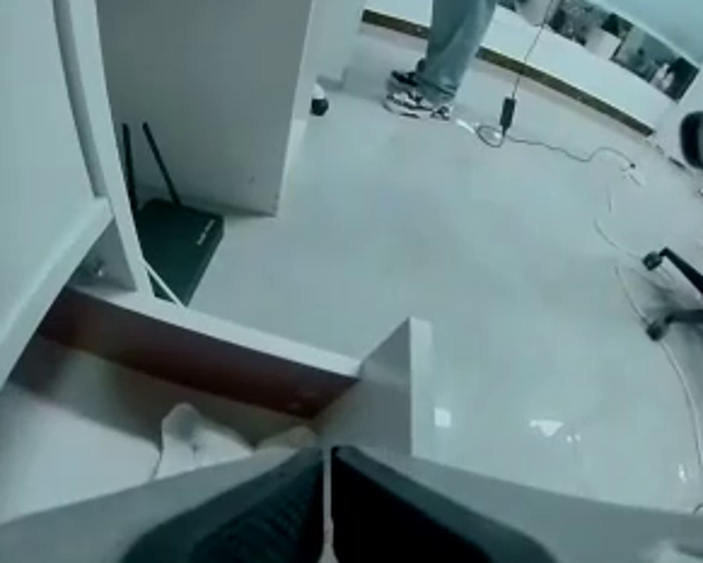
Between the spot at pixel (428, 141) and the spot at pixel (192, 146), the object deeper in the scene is the spot at pixel (428, 141).
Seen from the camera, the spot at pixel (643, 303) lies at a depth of 1028 mm.
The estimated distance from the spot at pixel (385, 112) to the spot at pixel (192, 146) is 854 mm.
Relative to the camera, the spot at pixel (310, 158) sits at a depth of 988 mm.
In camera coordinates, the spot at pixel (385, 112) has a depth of 1302 mm.
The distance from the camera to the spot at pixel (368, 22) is 2195 mm.
